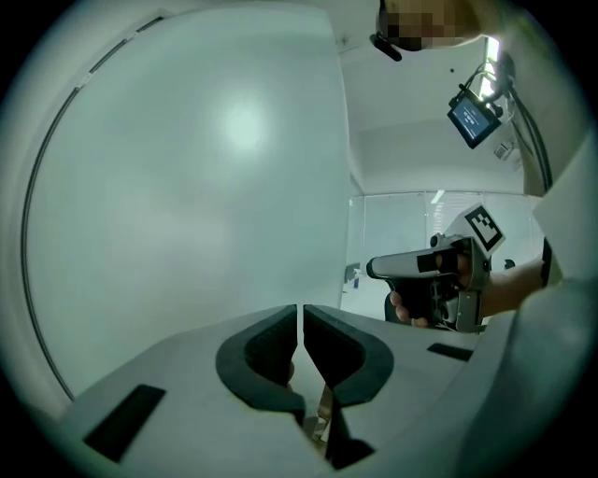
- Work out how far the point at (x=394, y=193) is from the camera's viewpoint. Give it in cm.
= 213.6
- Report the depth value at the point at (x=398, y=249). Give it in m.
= 2.029
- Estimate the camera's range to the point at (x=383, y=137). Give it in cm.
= 212.1
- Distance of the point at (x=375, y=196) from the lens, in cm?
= 235.4
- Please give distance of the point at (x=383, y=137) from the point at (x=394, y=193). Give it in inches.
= 45.3
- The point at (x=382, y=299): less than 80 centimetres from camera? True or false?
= false
